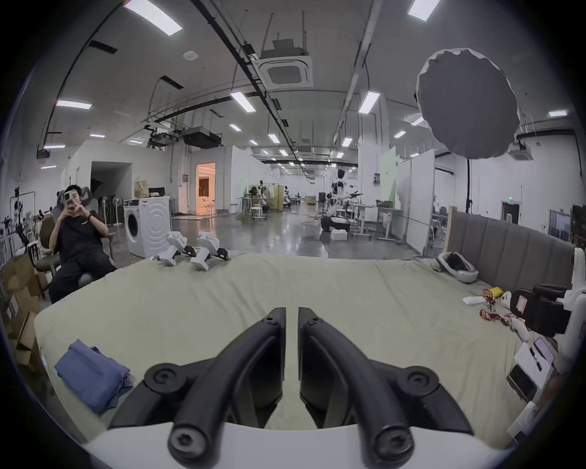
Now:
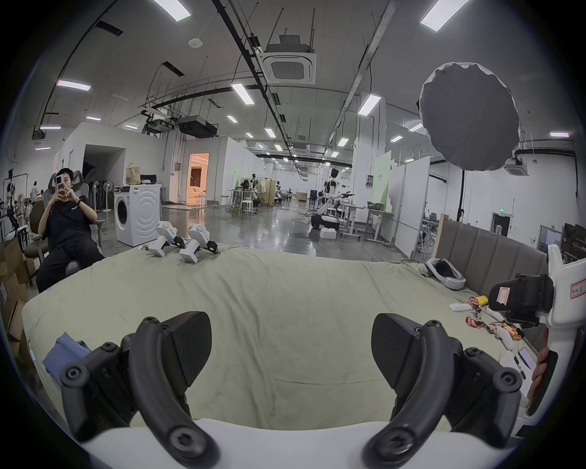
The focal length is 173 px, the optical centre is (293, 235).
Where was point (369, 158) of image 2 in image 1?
[374, 155]
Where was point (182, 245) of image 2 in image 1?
[193, 254]
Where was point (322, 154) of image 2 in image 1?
[327, 156]
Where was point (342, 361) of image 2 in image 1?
hidden
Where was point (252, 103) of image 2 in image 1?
[253, 110]
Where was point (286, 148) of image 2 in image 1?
[291, 153]
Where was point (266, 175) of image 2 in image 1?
[273, 181]
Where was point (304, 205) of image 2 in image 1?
[313, 208]
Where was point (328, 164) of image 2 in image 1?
[334, 165]
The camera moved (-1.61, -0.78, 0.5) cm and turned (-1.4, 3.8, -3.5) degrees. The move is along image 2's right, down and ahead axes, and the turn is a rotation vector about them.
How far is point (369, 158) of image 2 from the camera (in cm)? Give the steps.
In image 1: (374, 155)
Lens distortion: too large to triangulate
Estimated depth ≈ 539.5 cm
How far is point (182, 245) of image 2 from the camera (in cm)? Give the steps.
In image 1: (193, 254)
Lens distortion: too large to triangulate
Estimated depth ≈ 88.9 cm
